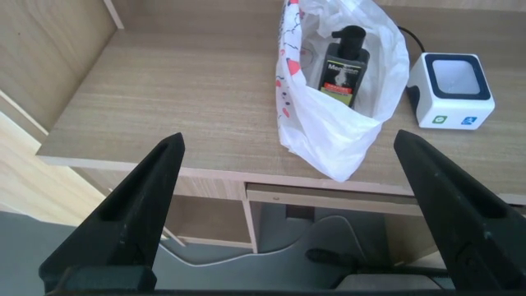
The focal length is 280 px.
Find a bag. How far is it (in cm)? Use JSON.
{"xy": [329, 131], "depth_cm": 31.5}
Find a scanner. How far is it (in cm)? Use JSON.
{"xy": [452, 78], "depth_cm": 41.6}
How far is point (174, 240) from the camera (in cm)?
102.9
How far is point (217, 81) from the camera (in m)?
0.493
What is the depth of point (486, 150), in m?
0.422
